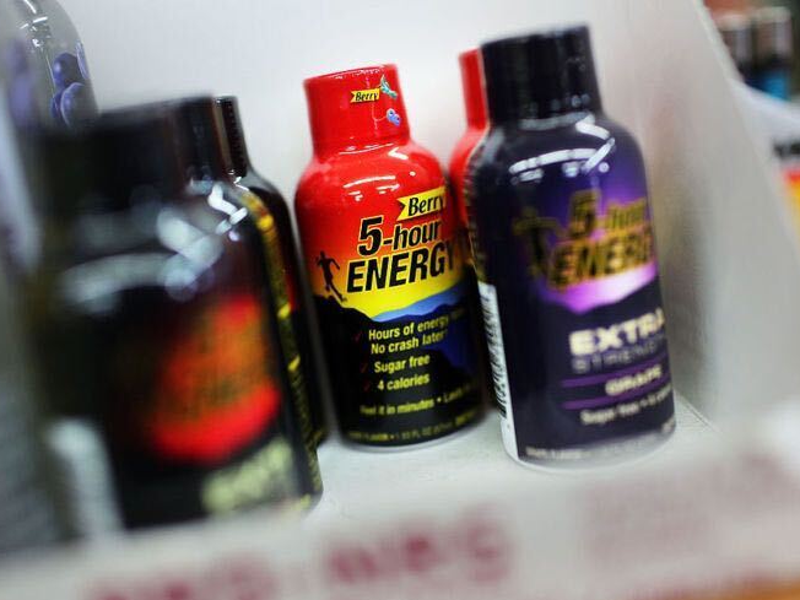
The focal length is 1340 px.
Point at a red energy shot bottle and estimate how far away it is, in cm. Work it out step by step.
Location: (384, 268)
Edges: (347, 73), (417, 441)
Apparent size = sqrt((417 - 347)^2 + (441 - 73)^2) = 375 px
Actual size ≈ 9.9 cm
Depth = focal length * actual size / apparent size = 1340 * 9.9 / 375 = 35.4 cm
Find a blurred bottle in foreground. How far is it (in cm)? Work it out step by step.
Location: (156, 329)
Edges: (86, 130), (222, 513)
Apparent size = sqrt((222 - 86)^2 + (513 - 130)^2) = 406 px
Actual size ≈ 8.6 cm
Depth = focal length * actual size / apparent size = 1340 * 8.6 / 406 = 28.4 cm
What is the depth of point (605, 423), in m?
0.323
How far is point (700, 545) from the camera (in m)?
0.268
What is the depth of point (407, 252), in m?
0.350
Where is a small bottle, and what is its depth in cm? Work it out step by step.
Location: (567, 261)
Edges: (538, 33), (593, 460)
Apparent size = sqrt((593 - 538)^2 + (460 - 33)^2) = 431 px
Actual size ≈ 10.2 cm
Depth = focal length * actual size / apparent size = 1340 * 10.2 / 431 = 31.7 cm
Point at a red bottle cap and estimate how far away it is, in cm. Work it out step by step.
Location: (356, 108)
Edges: (309, 113), (404, 103)
Apparent size = sqrt((404 - 309)^2 + (113 - 103)^2) = 96 px
Actual size ≈ 2.5 cm
Depth = focal length * actual size / apparent size = 1340 * 2.5 / 96 = 34.9 cm
